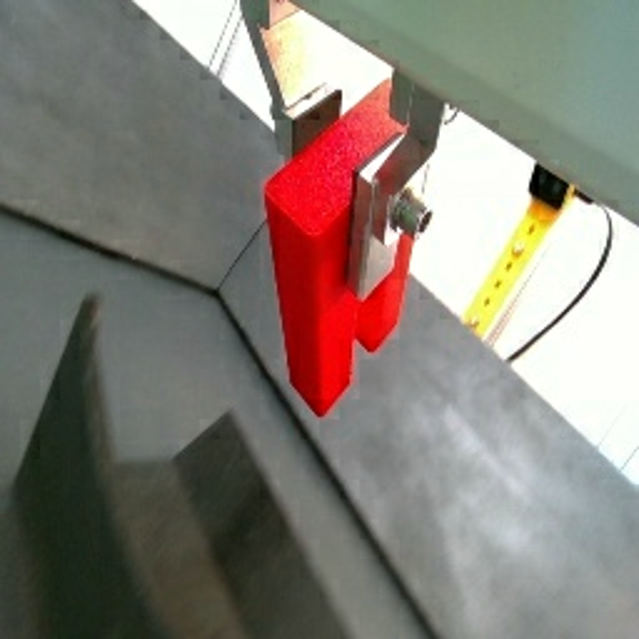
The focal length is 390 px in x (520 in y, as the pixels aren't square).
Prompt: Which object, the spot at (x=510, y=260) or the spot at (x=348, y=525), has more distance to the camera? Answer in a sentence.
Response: From the camera's viewpoint, the farther of the spot at (x=510, y=260) and the spot at (x=348, y=525) is the spot at (x=510, y=260).

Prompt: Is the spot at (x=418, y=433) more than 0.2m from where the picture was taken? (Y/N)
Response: Y

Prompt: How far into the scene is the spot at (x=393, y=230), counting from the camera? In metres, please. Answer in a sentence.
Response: In this image, the depth of the spot at (x=393, y=230) is roughly 0.115m.

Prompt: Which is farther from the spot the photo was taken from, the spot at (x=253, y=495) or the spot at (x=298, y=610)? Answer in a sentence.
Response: Of the two, the spot at (x=253, y=495) and the spot at (x=298, y=610), the farther is the spot at (x=253, y=495).

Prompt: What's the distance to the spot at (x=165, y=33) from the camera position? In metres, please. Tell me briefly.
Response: The depth at the spot at (x=165, y=33) is 0.427m.

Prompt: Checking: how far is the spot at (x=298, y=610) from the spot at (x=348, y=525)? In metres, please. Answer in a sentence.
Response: Measured in 3D, the distance from the spot at (x=298, y=610) to the spot at (x=348, y=525) is 0.134m.

